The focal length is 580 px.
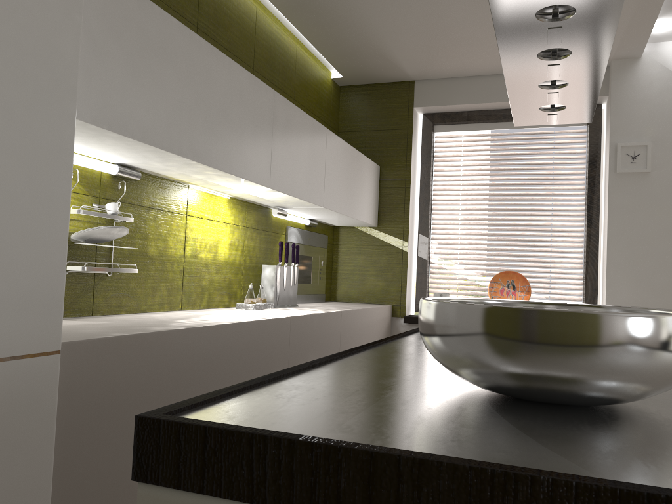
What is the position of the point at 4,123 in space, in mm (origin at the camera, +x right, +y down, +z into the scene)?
(-651, -253, 1144)

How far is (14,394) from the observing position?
46.5 inches

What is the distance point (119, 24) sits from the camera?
5.34ft

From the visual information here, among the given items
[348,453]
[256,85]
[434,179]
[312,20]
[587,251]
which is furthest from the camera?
[434,179]

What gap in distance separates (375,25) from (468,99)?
1.03 meters

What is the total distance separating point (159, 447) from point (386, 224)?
12.1 feet

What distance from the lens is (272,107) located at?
8.27 feet

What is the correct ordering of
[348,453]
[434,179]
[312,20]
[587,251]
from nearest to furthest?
[348,453], [312,20], [587,251], [434,179]

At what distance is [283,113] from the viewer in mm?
2627

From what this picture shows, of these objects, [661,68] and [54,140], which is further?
[661,68]

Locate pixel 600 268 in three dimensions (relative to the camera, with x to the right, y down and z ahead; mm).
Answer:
(1788, 109, 3940)

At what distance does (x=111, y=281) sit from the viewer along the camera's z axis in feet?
6.87

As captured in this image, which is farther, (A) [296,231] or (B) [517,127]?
(B) [517,127]

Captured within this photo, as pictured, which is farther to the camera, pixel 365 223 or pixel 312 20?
pixel 365 223

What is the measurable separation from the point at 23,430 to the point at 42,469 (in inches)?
4.4

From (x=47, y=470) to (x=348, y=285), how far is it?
3016mm

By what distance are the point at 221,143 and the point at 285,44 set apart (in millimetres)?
1507

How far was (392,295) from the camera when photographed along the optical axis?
13.3 feet

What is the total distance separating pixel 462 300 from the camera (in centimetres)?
80

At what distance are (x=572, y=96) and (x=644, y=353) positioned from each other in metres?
1.92

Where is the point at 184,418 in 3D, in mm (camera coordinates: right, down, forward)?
(-125, 137, 478)

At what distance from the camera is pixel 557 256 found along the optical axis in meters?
3.89

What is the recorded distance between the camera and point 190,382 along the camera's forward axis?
69.8 inches
